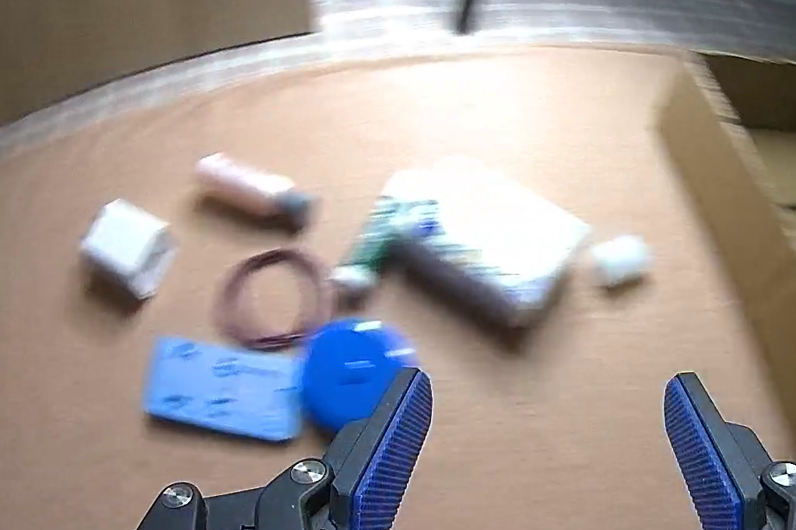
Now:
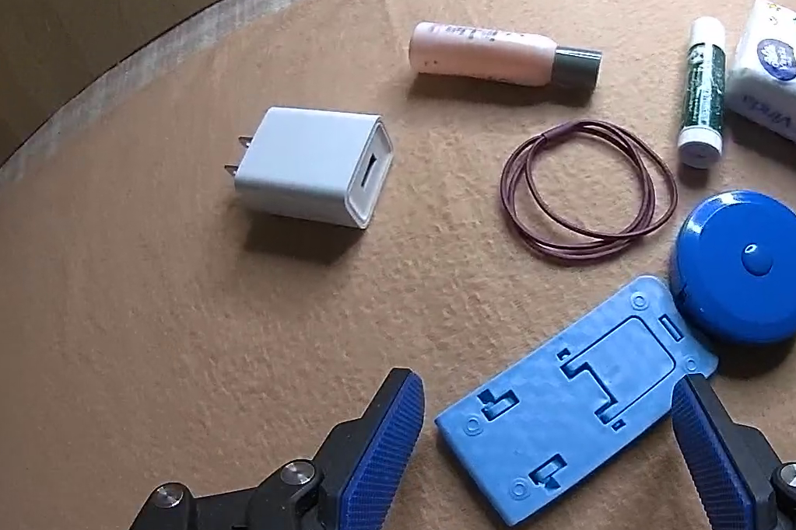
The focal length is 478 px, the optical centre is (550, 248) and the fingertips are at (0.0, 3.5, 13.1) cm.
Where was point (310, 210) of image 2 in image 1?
[118, 278]
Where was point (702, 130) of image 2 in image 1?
[350, 269]
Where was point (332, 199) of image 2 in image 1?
[124, 277]
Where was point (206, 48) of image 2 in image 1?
[99, 123]
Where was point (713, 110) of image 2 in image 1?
[366, 255]
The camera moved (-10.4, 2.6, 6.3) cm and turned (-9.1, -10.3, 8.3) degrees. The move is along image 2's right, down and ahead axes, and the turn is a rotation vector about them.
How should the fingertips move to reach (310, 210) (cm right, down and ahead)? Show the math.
Same point in image 1: (118, 278)
Lens distortion: too large to triangulate
Depth by eye: about 14.2 cm
Right of the camera: about -7.8 cm
Down from the camera: about -1.2 cm
Offset = (right, down, depth) - fingertips = (-7.8, -1.2, 14.2) - (0.0, 3.5, 13.1) = (-7.8, -4.7, 1.1) cm
Would closing now pinch that exact spot? no
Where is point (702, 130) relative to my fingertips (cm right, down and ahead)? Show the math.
Same point in image 1: (350, 269)
Lens distortion: too large to triangulate
Depth by eye: about 15.1 cm
Right of the camera: about 5.1 cm
Down from the camera: about -4.0 cm
Offset = (right, down, depth) - fingertips = (5.1, -4.0, 15.1) - (0.0, 3.5, 13.1) = (5.1, -7.5, 2.0) cm
Would closing now pinch that exact spot? no
